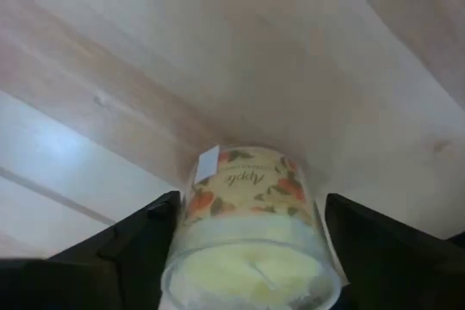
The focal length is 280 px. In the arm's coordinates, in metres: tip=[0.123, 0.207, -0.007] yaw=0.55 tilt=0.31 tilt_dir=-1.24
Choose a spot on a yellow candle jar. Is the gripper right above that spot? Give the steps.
Yellow candle jar: at (248, 228)
Where the gripper would land: (255, 202)
Gap right in the image ≈ -0.003 m
Gap up in the image ≈ 0.017 m (measured in the arm's xy plane; from this camera angle, the point appears below the landing spot)
Image right, in the arm's axes = (cos(yaw), sin(yaw)) = (cos(0.55), sin(0.55)) = (0.853, 0.523)
Image up, in the arm's axes = (-sin(yaw), cos(yaw)) = (-0.523, 0.853)
Move = gap right · image right + gap up · image up = -0.003 · (0.853, 0.523) + 0.017 · (-0.523, 0.853) = (-0.011, 0.013) m
Target = tip + move = (0.123, 0.207) + (-0.011, 0.013) = (0.112, 0.220) m
Distance to move = √((-0.011)² + 0.013²) = 0.017 m
Lined up (within 0.02 m)? 0.017 < 0.02, so yes
